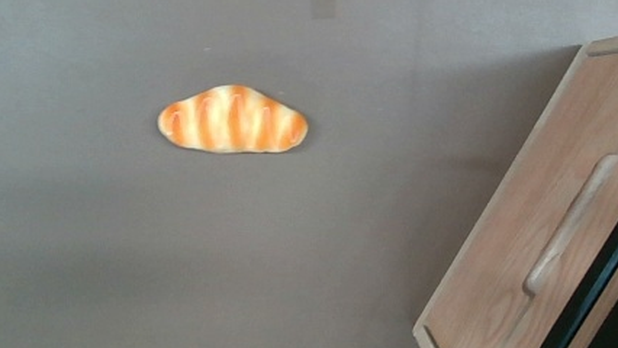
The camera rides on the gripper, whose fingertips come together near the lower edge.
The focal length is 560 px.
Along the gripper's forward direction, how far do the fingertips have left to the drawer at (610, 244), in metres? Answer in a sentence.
Moving straight along its axis, the tool tip reaches the level of the drawer at (610, 244) after 0.143 metres.
